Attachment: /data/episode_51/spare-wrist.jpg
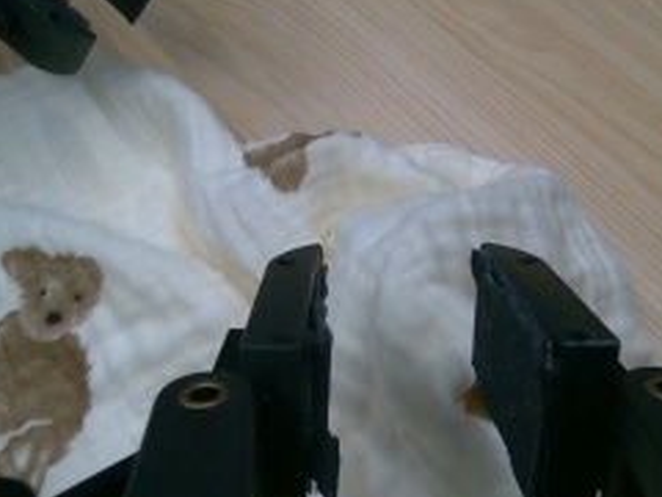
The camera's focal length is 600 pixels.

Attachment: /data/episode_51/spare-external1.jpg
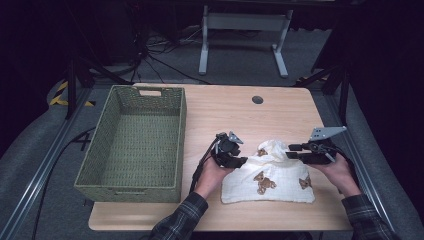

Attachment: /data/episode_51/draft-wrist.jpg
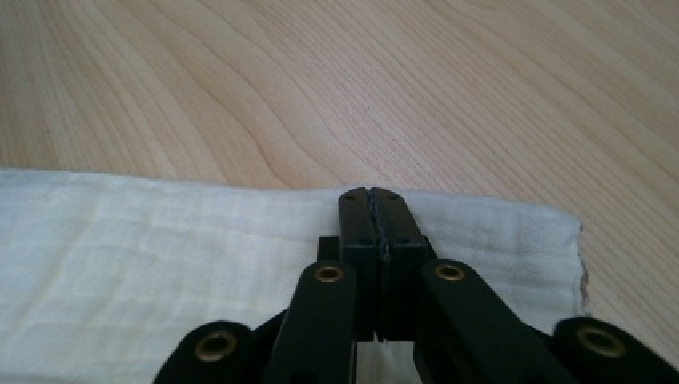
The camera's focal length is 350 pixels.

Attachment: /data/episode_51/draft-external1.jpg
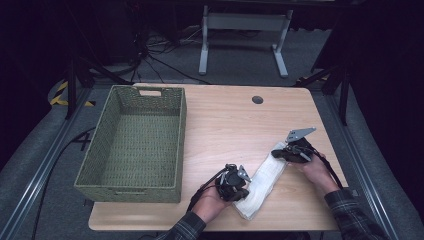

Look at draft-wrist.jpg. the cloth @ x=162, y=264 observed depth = 11.6 centimetres.
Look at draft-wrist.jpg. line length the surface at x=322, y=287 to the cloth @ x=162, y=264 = 7.6 centimetres.
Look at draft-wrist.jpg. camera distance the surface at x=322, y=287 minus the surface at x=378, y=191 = -3.2 centimetres.
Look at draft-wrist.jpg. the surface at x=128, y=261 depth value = 11.7 centimetres.
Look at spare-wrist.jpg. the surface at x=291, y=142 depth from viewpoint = 21.6 centimetres.
